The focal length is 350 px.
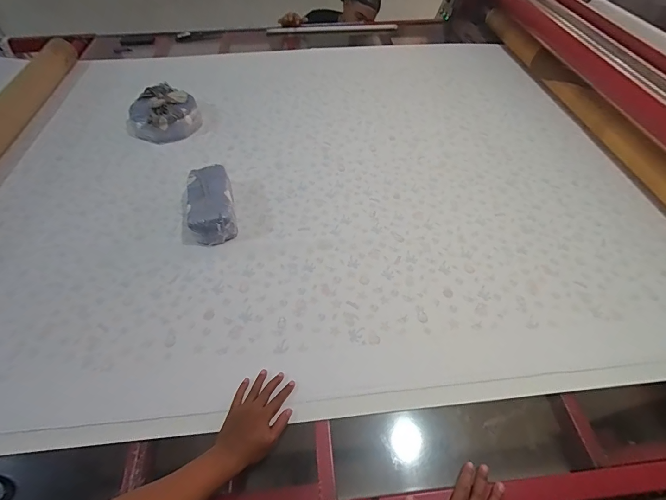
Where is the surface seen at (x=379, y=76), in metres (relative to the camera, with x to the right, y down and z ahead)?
(0.214, -0.789, 1.615)

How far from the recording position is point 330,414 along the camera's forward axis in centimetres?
67.0

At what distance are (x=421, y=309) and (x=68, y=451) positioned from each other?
73.6 cm

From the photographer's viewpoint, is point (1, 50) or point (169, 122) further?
point (1, 50)

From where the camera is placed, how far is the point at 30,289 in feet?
2.817

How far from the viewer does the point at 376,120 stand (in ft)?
4.377

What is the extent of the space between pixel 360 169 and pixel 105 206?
78.2 centimetres

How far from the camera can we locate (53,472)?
619 millimetres

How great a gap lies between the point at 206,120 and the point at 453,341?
114.5 cm

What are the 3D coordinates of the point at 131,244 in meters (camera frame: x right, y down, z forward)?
(-0.544, -0.014, 0.960)

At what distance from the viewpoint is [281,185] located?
1.078m

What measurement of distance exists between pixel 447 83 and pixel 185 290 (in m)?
1.382

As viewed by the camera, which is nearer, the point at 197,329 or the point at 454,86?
the point at 197,329

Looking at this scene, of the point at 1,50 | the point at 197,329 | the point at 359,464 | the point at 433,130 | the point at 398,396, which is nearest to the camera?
the point at 398,396

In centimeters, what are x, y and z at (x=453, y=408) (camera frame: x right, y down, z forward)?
(23.0, 30.1, 67.3)

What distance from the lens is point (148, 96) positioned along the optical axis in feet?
4.323

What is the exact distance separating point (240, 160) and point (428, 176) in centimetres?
61.3

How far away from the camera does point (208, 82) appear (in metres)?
1.501

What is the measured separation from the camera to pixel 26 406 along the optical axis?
689 millimetres

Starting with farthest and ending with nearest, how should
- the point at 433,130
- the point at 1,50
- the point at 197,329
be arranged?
the point at 1,50
the point at 433,130
the point at 197,329

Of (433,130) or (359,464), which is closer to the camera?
(359,464)

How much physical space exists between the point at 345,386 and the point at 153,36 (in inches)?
81.48

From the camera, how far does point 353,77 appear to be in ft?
5.268
